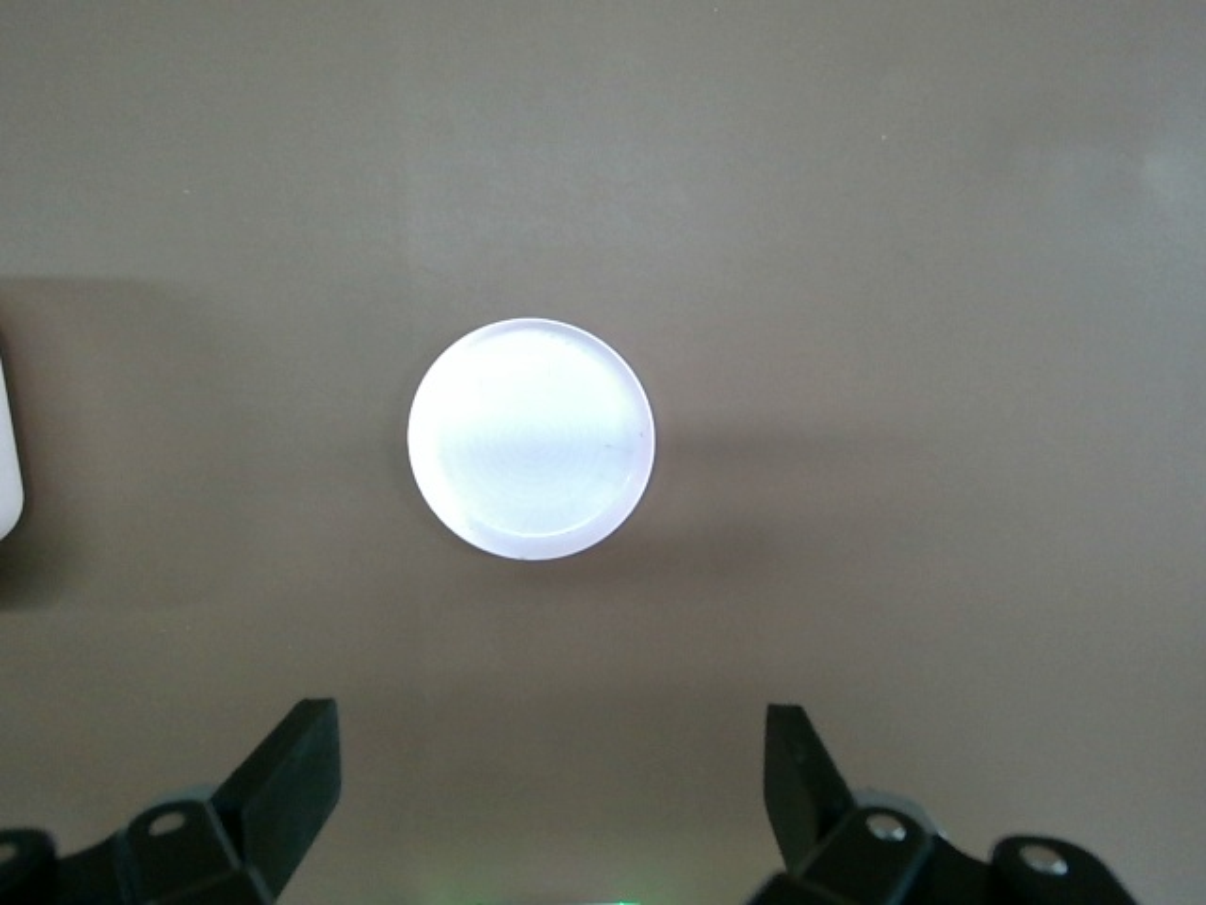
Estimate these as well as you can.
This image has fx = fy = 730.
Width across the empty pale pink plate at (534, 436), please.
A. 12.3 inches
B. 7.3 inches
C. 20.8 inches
B
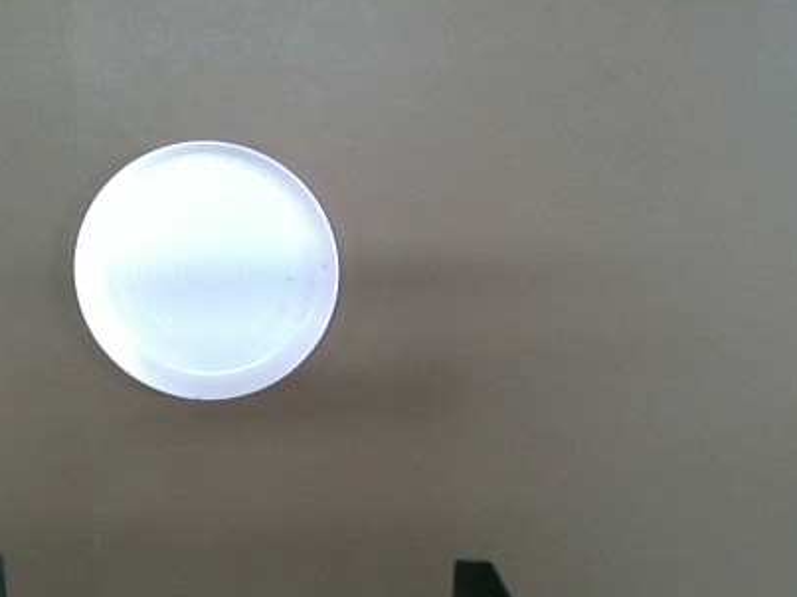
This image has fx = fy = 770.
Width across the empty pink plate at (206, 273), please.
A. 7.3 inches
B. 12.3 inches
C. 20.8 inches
A
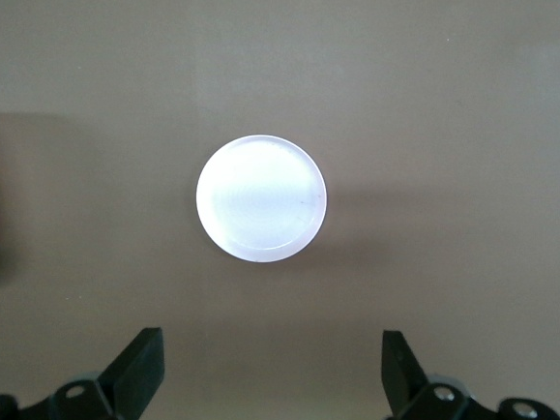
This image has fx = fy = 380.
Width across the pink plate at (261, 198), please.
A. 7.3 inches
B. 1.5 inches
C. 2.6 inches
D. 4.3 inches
A
